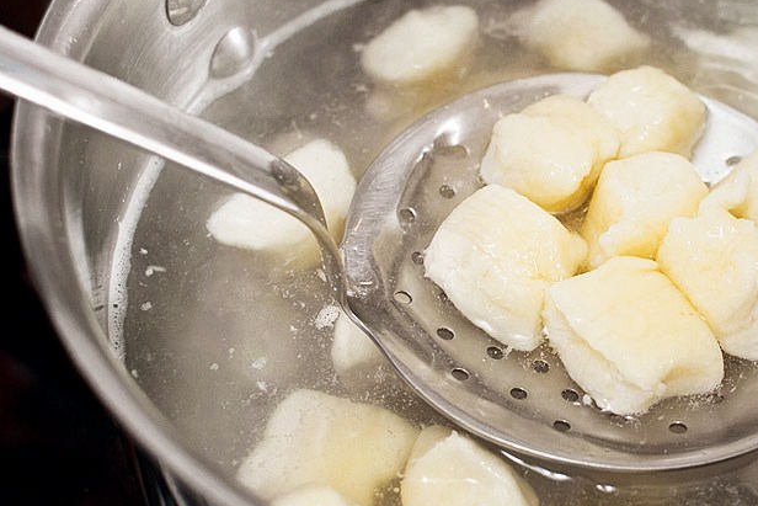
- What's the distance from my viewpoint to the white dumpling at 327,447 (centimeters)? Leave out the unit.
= 35.4
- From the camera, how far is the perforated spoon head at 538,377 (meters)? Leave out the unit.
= 0.369
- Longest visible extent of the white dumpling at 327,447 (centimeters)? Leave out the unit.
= 3.7
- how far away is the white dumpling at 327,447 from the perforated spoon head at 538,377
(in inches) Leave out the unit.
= 1.9
